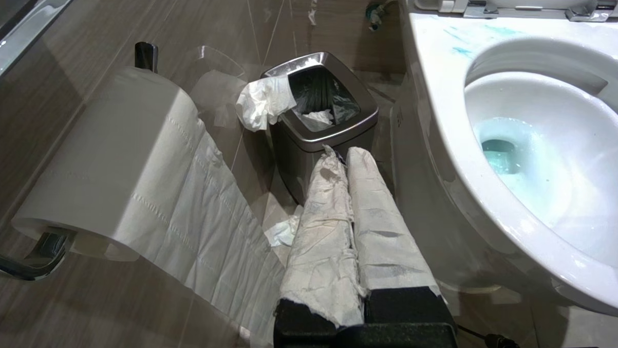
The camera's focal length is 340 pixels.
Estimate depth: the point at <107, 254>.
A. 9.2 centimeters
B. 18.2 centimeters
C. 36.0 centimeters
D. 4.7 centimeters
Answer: B
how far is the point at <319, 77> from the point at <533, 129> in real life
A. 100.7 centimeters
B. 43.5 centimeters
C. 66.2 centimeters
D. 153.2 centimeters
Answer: B
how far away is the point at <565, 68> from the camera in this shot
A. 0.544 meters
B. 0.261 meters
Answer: A
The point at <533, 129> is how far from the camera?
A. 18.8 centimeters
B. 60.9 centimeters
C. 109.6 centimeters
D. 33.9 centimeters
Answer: B
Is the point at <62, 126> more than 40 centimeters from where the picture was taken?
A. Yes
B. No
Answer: B
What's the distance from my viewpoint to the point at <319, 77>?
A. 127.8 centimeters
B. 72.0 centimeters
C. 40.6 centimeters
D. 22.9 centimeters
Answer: B
